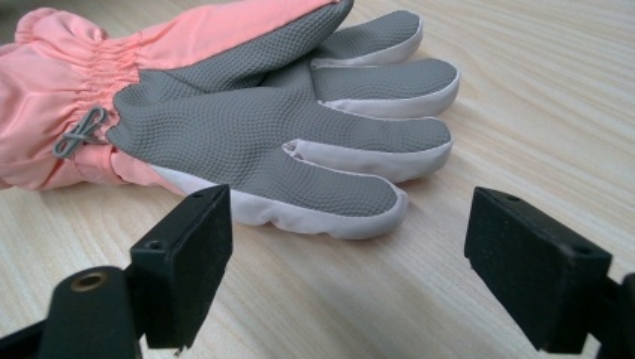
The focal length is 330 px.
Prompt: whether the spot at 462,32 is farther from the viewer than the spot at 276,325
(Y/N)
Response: Y

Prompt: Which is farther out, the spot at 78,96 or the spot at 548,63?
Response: the spot at 548,63

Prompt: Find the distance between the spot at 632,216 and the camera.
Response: 0.137 metres

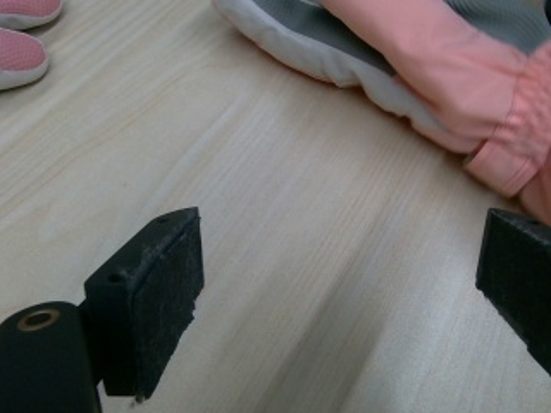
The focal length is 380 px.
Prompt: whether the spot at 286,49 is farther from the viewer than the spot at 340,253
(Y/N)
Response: Y

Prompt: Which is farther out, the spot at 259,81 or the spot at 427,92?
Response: the spot at 259,81

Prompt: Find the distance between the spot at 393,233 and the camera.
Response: 0.148 metres

